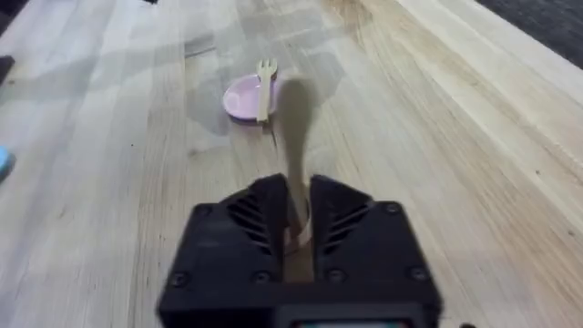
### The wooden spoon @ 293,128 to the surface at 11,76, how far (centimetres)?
approximately 49.3 centimetres

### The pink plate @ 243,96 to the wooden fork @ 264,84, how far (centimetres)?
approximately 2.8 centimetres

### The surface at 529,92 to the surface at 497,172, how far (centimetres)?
approximately 11.2 centimetres

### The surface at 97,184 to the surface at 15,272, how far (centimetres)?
approximately 9.6 centimetres

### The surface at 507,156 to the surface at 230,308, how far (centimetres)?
approximately 27.1 centimetres

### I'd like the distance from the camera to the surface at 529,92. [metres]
approximately 0.323 metres

